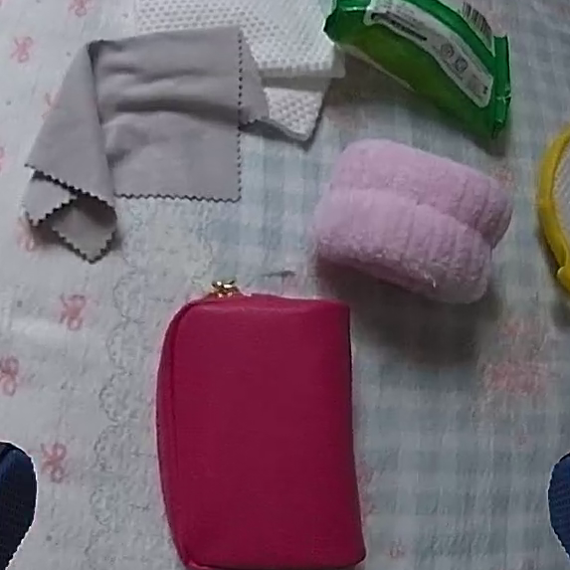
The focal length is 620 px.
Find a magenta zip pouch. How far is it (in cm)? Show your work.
Position in the image: (261, 434)
Edge pixels: (156, 433), (353, 421)
Span in the image = √((353 - 156)² + (433 - 421)²) = 197 px
Actual span ≈ 6.9 cm
Depth = focal length × actual span / span in the image = 620 × 6.9 / 197 = 21.7 cm
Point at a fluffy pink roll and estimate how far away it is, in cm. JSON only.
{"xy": [410, 220], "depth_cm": 22.5}
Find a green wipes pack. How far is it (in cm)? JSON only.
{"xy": [420, 36], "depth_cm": 26.9}
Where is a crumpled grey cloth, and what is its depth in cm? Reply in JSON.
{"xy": [146, 130], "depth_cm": 26.6}
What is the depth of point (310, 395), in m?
0.21
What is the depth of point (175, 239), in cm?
25.5
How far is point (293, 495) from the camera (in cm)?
19.6
